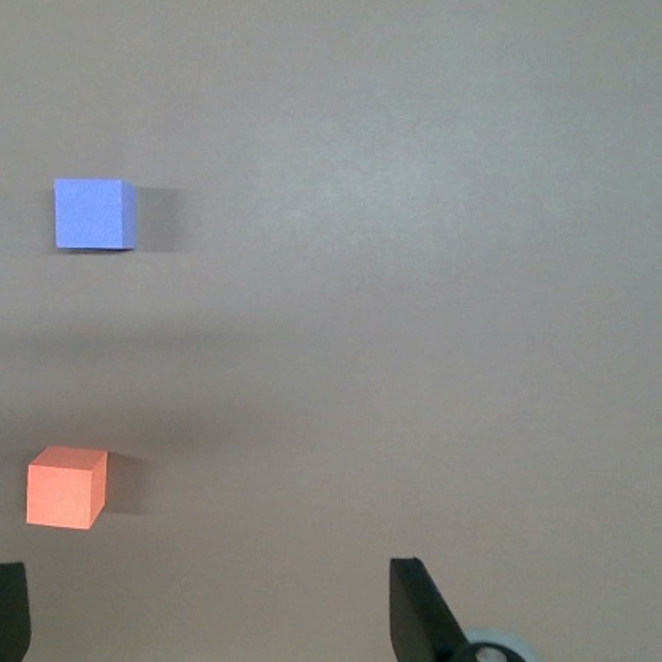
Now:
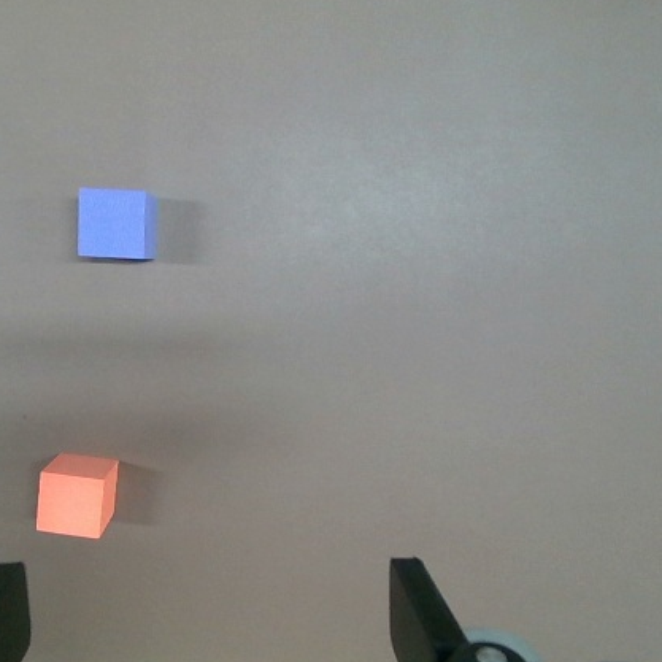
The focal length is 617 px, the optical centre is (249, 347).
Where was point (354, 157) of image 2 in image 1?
[332, 139]
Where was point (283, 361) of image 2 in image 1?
[268, 346]
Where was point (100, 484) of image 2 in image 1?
[89, 476]
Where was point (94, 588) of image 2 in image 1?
[88, 579]
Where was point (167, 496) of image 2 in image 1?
[157, 485]
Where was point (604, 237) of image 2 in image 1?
[587, 211]
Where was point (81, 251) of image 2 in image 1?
[60, 242]
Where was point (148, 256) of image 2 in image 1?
[127, 245]
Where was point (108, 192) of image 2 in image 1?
[84, 182]
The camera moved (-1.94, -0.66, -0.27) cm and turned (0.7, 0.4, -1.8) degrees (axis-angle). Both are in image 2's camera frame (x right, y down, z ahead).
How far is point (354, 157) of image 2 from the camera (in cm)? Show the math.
Match in image 1: (332, 139)
Lens distortion: small
With the camera's turn undone = (332, 139) rotated by (-0.7, -0.4, 1.8) degrees = (334, 150)
Shift in x = 334 - 354 = -20 px
Pixels from centre = 334 - 249 = 85 px
Depth = (focal length * move right - pixels from centre * move ahead) / shift = (617 * (-1.94) - 85 * (-0.27)) / (-20) = (-1196.98 - (-22.95)) / (-20) = -1174.03 / (-20) = 58.7 cm
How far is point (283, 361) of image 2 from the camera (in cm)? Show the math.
Match in image 1: (268, 346)
Lens distortion: small
With the camera's turn undone = (268, 346) rotated by (-0.7, -0.4, 1.8) degrees = (264, 354)
Shift in x = 264 - 283 = -19 px
Pixels from centre = 264 - 249 = 15 px
Depth = (focal length * move right - pixels from centre * move ahead) / shift = (617 * (-1.94) - 15 * (-0.27)) / (-19) = (-1196.98 - (-4.05)) / (-19) = -1192.93 / (-19) = 62.8 cm
